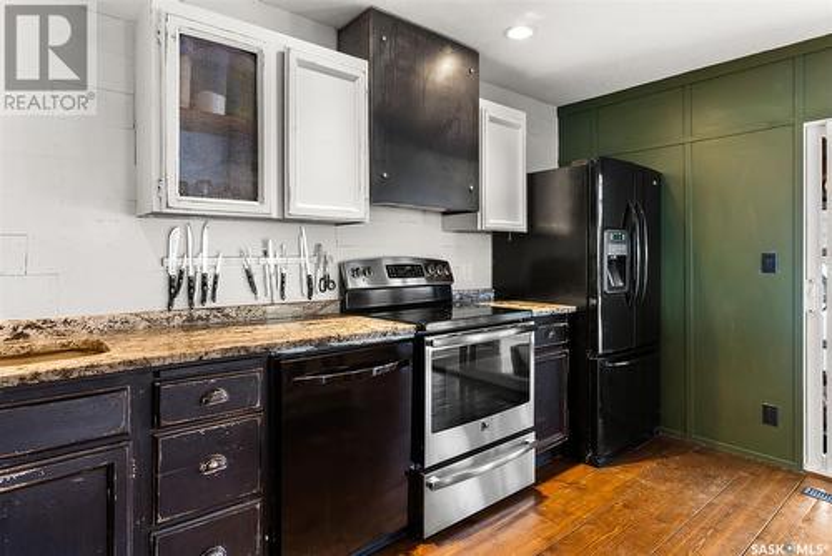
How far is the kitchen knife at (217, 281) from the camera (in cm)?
214.6
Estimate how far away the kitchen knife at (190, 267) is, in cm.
208.4
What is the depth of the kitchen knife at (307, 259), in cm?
243.0
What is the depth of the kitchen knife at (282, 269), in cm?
234.8
